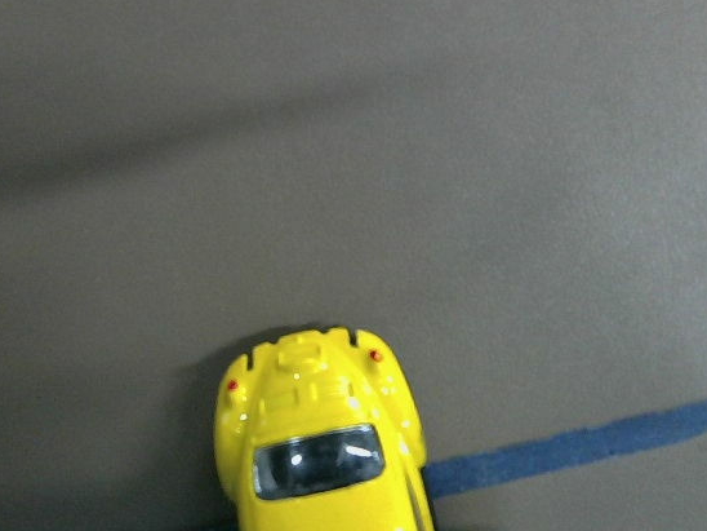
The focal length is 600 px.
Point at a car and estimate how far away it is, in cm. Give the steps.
Pixel: (320, 446)
Edge pixels: (218, 472), (423, 443)
Size in the image = √((423 - 218)² + (472 - 443)²) = 207 px
Physical size ≈ 4.5 cm
Depth = focal length × physical size / size in the image = 600 × 4.5 / 207 = 13.0 cm
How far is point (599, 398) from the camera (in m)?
0.15
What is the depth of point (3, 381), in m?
0.15
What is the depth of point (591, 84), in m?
0.14
